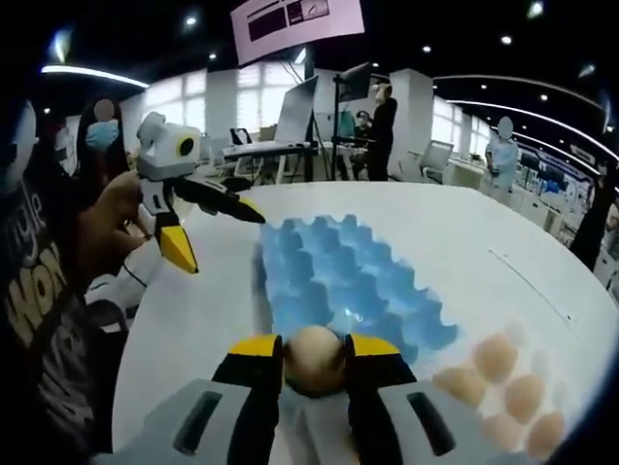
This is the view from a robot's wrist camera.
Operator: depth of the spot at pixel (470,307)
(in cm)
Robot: It's 17.8 centimeters away.
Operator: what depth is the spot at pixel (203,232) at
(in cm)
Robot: That's 33.2 centimeters.
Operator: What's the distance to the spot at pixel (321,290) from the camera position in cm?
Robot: Close to 16.7 centimeters.
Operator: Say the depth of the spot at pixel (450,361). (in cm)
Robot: About 9.7 centimeters from the camera.
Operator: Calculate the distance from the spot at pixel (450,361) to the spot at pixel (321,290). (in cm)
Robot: My estimate is 12.0 centimeters.
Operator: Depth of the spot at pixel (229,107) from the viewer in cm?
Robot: Somewhere near 341.2 centimeters.
